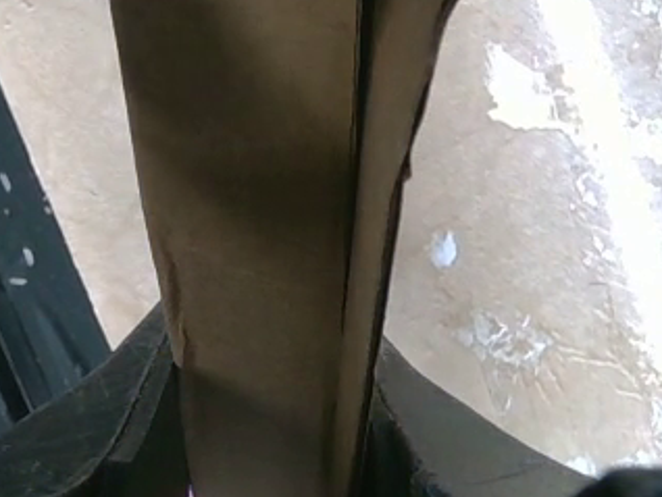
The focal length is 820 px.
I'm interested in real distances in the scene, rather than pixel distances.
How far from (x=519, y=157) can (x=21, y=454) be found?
0.577 ft

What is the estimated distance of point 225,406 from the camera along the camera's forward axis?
0.366 feet

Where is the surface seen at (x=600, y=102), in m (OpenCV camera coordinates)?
(0.071, -0.039, 0.220)

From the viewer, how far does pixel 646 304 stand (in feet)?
0.76

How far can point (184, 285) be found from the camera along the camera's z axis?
9.6 centimetres

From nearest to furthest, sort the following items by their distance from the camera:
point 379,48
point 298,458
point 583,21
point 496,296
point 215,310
point 379,48 → point 215,310 → point 298,458 → point 583,21 → point 496,296

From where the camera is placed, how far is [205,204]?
8.7cm

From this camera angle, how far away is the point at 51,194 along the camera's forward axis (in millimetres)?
245

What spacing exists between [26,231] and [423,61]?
0.21 metres

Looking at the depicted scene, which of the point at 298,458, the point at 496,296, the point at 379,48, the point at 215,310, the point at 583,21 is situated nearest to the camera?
the point at 379,48

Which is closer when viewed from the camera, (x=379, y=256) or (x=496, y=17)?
(x=379, y=256)

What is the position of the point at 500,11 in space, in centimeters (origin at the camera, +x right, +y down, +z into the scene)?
(4.5, -6.3, 21.7)

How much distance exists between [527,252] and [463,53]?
2.29 inches

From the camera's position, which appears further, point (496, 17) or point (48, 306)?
point (48, 306)

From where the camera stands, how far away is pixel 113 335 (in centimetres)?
25.4

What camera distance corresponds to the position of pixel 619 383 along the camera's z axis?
239mm

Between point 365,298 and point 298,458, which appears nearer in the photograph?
point 365,298

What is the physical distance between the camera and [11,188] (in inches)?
9.76

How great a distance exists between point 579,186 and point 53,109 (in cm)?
15.3

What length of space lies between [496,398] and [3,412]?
0.16 metres

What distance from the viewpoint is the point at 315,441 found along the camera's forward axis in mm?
116

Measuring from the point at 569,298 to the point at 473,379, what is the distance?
36 millimetres

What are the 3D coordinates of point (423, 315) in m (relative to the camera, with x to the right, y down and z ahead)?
(0.026, 0.019, 0.240)
